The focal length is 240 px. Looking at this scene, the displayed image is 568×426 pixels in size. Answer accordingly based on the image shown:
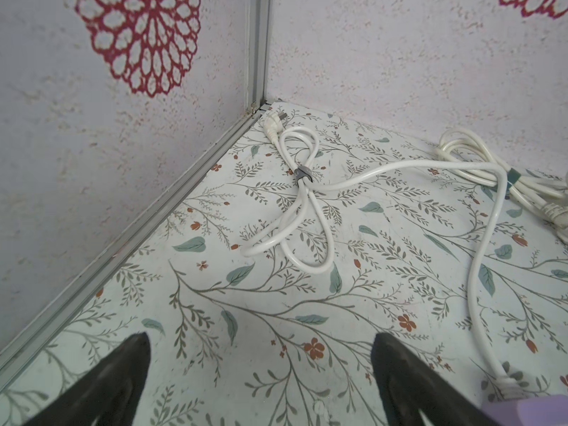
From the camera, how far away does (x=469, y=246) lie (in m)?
0.28

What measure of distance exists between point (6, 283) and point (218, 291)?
19.4 cm

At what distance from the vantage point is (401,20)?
0.37 m

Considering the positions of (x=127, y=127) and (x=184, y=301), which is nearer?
(x=184, y=301)

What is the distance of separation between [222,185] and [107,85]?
15.1cm

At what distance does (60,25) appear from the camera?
17.9 centimetres

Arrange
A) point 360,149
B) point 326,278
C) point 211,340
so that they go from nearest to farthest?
point 211,340
point 326,278
point 360,149

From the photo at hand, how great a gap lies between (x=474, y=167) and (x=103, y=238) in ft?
1.51

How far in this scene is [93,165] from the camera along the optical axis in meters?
0.24

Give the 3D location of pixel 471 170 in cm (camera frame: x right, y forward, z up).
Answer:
(25.3, 34.4, 5.4)

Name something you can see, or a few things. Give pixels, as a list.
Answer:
- coiled white cord (297, 206)

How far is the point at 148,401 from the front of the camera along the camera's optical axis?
161 millimetres

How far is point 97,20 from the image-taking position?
202mm

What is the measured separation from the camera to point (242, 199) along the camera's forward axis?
0.943 ft

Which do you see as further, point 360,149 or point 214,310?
point 360,149

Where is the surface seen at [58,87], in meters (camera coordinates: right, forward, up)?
(-0.196, 0.191, 0.103)

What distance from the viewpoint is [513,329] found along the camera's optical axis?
225 mm

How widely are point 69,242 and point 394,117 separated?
525mm
